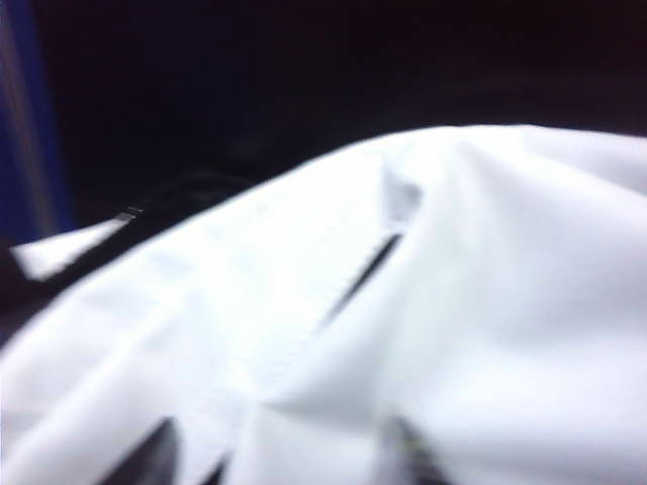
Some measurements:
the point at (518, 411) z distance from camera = 195 millimetres
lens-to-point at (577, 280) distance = 218 millimetres
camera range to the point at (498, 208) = 237 millimetres
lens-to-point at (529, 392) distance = 201 millimetres
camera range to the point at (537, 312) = 221 millimetres
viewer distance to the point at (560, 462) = 186 millimetres
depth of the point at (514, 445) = 189 millimetres
